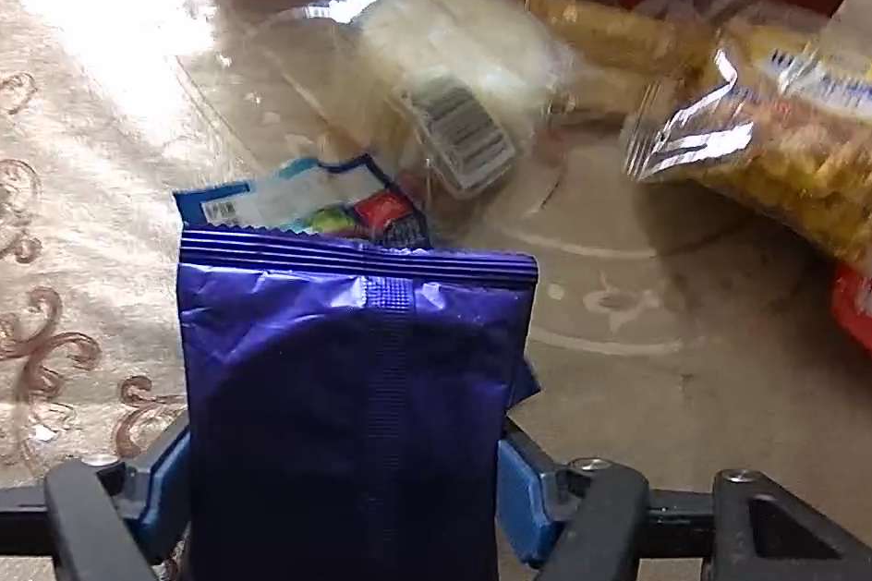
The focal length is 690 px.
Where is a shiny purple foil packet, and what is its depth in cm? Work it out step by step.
Location: (348, 413)
Edge pixels: (191, 421), (502, 431)
Span in the image = √((502 − 191)² + (431 − 421)²) = 311 px
Real span ≈ 6.0 cm
Distance from the camera = focal length × real span / span in the image = 690 × 6.0 / 311 = 13.3 cm
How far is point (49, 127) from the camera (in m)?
0.207
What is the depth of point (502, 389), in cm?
13.2
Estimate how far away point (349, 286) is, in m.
0.134
